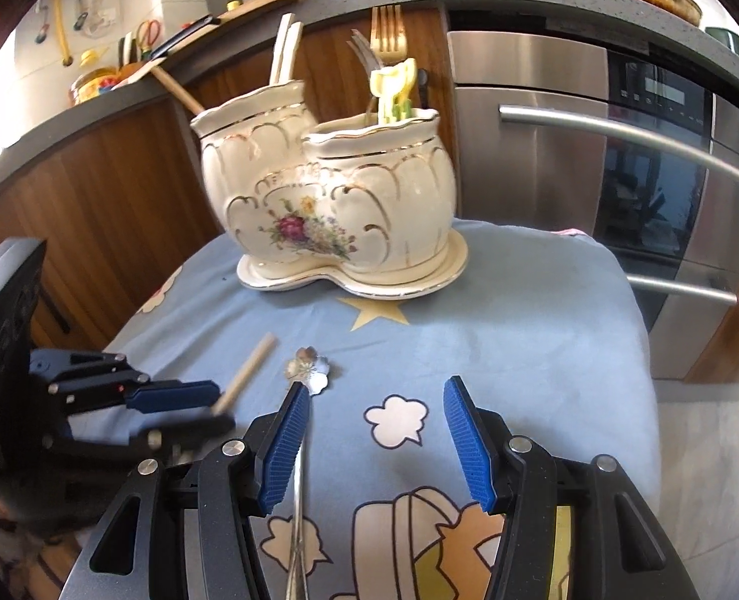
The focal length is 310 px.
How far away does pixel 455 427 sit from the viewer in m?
0.101

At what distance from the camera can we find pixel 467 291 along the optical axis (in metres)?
0.207

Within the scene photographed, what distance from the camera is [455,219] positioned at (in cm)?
27.1

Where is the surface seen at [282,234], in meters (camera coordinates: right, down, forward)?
(-0.057, -0.043, 0.194)

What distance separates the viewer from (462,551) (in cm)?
8.8

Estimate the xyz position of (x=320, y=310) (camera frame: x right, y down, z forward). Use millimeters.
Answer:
(-35, 7, 219)

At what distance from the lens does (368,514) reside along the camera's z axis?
10.9 cm

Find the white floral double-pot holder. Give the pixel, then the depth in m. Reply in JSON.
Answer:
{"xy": [328, 200], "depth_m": 0.161}

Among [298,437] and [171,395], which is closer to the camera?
[298,437]

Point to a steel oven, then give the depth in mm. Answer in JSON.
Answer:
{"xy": [603, 145], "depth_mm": 274}

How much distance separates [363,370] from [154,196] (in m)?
0.507

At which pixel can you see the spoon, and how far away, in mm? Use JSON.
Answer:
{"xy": [310, 371], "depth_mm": 174}

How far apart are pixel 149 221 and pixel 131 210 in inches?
1.69

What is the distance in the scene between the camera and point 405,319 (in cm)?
19.8

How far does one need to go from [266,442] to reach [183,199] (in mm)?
575

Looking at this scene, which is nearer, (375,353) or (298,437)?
(298,437)

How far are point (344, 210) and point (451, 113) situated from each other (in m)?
0.281

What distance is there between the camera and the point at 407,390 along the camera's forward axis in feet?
0.517

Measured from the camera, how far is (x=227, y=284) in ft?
0.866

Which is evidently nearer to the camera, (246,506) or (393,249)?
(246,506)
